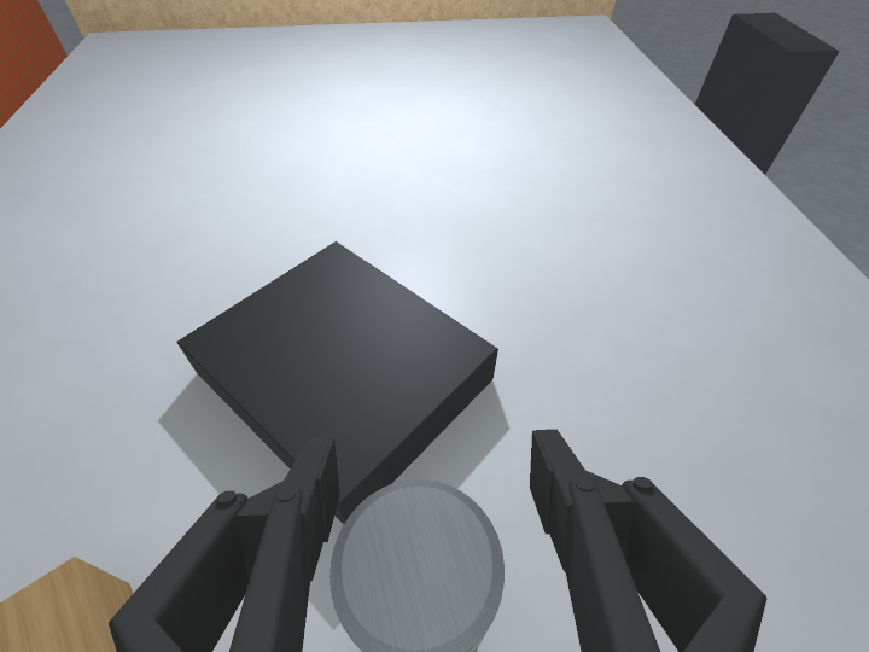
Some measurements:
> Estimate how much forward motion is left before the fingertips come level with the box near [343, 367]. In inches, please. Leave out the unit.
5.8
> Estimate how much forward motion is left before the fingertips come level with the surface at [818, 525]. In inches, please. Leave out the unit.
3.5
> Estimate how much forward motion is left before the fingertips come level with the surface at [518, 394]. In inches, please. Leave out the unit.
6.7
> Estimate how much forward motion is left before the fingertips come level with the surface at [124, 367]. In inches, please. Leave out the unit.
7.6
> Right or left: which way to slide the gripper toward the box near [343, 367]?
left
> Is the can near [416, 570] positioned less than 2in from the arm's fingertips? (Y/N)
Y.
